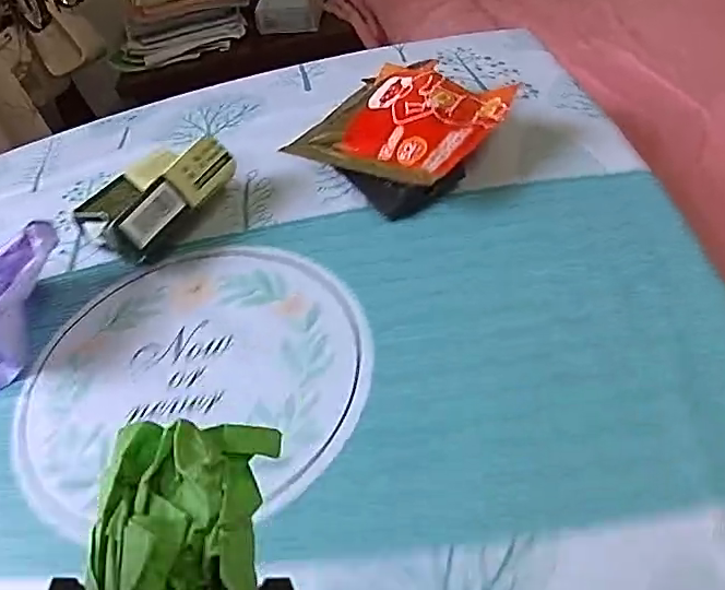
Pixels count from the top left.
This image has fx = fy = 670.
Checking: how far is the spot at pixel [237, 43] from my camera right now?
Its depth is about 1.128 metres.
Quick one: the spot at pixel [539, 155] nearer the lens than the spot at pixel [370, 538]?
no
What is the direct line distance between the spot at pixel [237, 43] and the spot at pixel [687, 180]?
Approximately 0.808 metres.
Estimate how far from the lens the spot at pixel [687, 180] is.
0.617 metres.
How far is the spot at pixel [212, 33] from me, looking through this camera?
That's 1.134 metres.
What depth does the camera see the spot at pixel [4, 250] at?
Somewhere near 0.370 metres.
Judge whether the spot at pixel [477, 329] lies more than 0.2 metres away from the camera.
yes
How long would a straight line from the spot at pixel [539, 155] to the spot at pixel [370, 538] be?
Looks like 0.285 metres.
